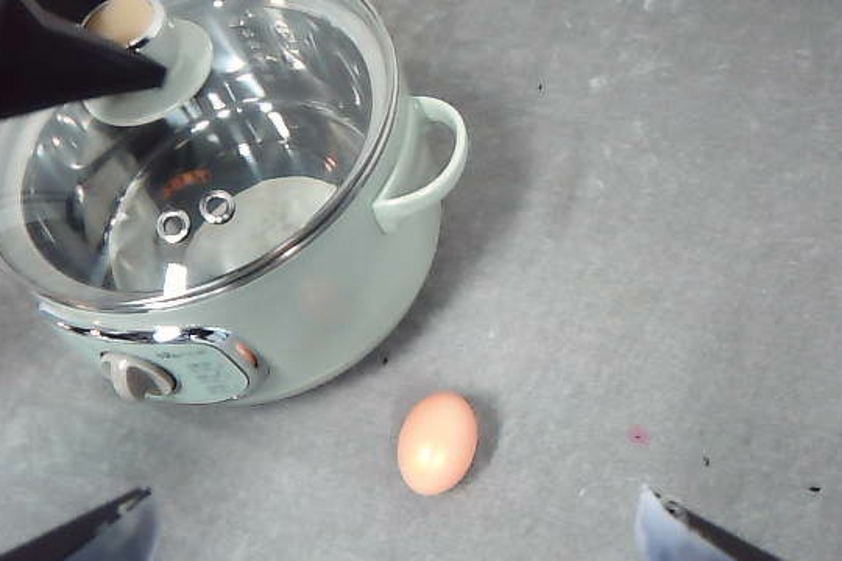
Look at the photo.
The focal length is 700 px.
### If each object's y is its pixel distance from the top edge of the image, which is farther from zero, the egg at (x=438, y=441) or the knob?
the egg

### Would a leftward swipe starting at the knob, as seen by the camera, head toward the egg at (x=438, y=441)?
no

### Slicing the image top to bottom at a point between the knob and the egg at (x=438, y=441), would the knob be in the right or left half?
left

